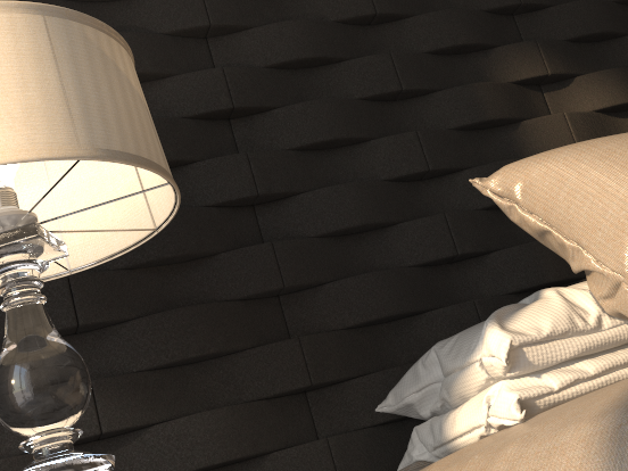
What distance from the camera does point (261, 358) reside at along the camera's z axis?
1911mm

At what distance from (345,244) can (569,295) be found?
555 mm

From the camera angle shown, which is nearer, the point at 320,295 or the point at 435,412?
the point at 435,412

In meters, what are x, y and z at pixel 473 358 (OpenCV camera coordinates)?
(0.26, 0.20, 1.62)

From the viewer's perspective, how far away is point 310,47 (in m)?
2.19

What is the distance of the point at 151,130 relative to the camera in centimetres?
135

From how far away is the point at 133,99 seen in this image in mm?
1330

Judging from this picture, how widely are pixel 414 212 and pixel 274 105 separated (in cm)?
38

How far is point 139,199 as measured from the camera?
1.53m

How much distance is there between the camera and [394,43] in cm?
232

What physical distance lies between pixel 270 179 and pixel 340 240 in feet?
0.64

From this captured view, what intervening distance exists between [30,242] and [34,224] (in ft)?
0.09

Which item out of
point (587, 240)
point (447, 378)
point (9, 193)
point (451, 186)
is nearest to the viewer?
point (9, 193)

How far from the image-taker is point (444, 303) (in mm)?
2102

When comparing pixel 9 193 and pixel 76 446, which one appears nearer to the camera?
pixel 9 193

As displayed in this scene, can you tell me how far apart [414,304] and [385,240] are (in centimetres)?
15

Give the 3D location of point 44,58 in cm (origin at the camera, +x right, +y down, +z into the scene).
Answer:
(-33, -22, 123)

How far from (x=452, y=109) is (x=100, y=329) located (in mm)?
939

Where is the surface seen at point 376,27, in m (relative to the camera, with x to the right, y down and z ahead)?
(0.15, -0.48, 2.32)

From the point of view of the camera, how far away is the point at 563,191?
164 centimetres

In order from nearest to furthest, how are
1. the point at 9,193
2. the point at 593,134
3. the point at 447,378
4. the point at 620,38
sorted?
the point at 9,193, the point at 447,378, the point at 593,134, the point at 620,38

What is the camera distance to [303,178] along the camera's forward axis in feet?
6.87

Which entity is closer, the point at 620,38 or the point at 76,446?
the point at 76,446
